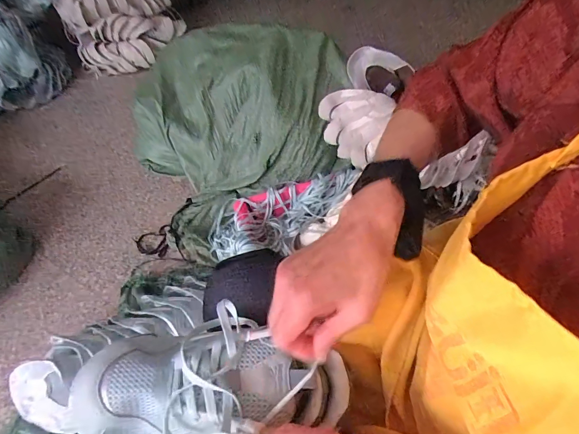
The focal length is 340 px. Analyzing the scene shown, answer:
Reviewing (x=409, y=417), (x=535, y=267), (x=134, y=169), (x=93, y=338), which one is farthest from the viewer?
(x=134, y=169)

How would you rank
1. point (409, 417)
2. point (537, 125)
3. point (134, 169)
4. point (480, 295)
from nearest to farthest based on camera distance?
point (480, 295), point (537, 125), point (409, 417), point (134, 169)

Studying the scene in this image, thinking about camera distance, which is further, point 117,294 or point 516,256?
point 117,294

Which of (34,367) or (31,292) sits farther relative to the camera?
(31,292)

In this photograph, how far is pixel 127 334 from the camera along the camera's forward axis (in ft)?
2.185

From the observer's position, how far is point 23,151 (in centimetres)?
112.7

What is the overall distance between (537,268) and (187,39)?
3.044ft

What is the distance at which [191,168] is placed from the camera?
1032 millimetres

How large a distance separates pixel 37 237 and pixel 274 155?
0.716m

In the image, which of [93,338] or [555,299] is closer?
[555,299]

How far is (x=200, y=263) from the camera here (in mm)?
881

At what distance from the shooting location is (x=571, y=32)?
236mm

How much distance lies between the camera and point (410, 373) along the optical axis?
320 mm

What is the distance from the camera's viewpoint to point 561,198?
0.699 feet

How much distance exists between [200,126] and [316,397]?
849 mm

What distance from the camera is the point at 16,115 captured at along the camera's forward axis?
3.397 feet

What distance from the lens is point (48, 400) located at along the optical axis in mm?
717

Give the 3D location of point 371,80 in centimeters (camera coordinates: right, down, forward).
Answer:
(21.3, -35.4, 87.5)

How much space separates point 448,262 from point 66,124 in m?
1.261

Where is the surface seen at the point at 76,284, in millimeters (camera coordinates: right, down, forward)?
(-556, 176, 886)

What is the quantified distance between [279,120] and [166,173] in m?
0.448

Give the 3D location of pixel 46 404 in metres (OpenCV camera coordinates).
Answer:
(-0.510, 0.394, 0.711)

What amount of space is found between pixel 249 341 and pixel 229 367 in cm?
2.8
